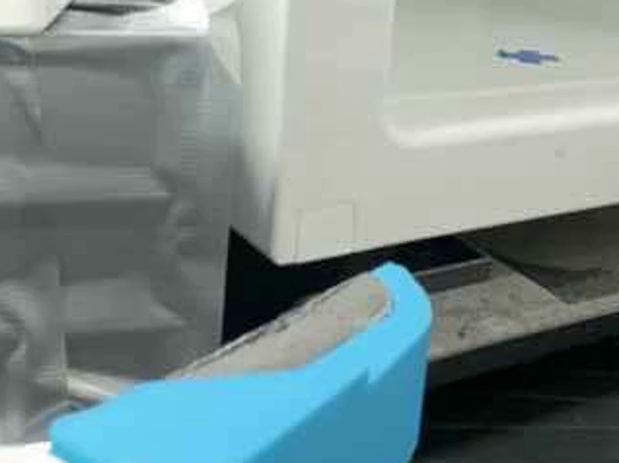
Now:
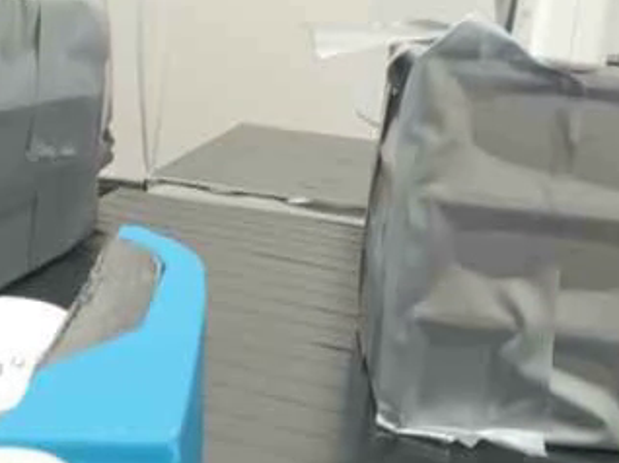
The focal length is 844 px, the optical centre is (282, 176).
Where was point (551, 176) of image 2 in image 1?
[18, 160]
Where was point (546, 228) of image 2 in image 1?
[27, 220]
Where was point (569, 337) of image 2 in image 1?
[83, 333]
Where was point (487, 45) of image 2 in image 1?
out of view
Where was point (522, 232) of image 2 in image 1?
[0, 229]
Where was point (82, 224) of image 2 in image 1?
out of view
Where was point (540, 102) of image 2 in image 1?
out of view
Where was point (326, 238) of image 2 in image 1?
out of view
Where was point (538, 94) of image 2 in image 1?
out of view
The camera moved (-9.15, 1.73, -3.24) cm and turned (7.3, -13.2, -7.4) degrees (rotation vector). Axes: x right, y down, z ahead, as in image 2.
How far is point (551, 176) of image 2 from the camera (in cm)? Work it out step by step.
Same point in image 1: (18, 160)
Lens distortion: small
With the camera's turn undone = (18, 160) rotated by (-7.3, 13.2, 7.4) degrees = (217, 246)
Disparity in x = 217 - 551 = -334 px
Pixels from centre = 217 - 282 = -65 px
Depth = (focal length * move right - pixels from centre * move ahead) / disparity = (844 * (-9.15) - (-65) * (-3.24)) / (-334) = (-7722.6 - 210.6) / (-334) = -7933.2 / (-334) = 23.8 cm
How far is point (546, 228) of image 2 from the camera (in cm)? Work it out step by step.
Same point in image 1: (27, 220)
Lens distortion: small
With the camera's turn undone = (27, 220) rotated by (-7.3, 13.2, 7.4) degrees = (216, 305)
Disparity in x = 216 - 546 = -330 px
Pixels from centre = 216 - 282 = -66 px
Depth = (focal length * move right - pixels from centre * move ahead) / disparity = (844 * (-9.15) - (-66) * (-3.24)) / (-330) = (-7722.6 - 213.84) / (-330) = -7936.44 / (-330) = 24.0 cm
